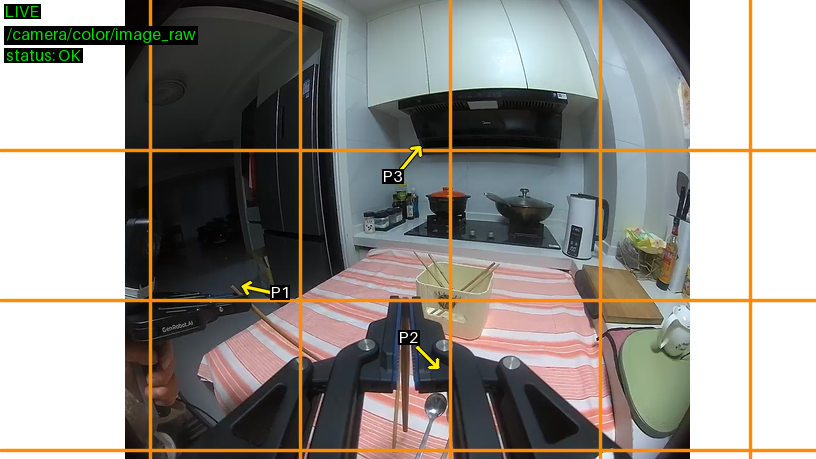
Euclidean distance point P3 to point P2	138.7cm.
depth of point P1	206.9cm.
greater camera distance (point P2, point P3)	Point P3.
